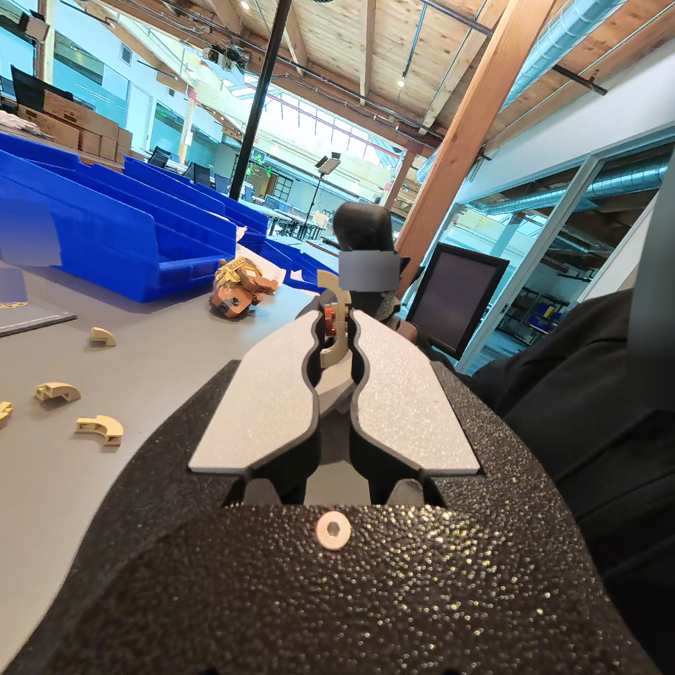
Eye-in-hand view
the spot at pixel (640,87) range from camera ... 2.23 metres
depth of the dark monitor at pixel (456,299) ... 0.88 metres
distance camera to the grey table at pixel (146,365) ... 0.24 metres
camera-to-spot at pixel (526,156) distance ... 3.56 metres
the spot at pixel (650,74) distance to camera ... 2.17 metres
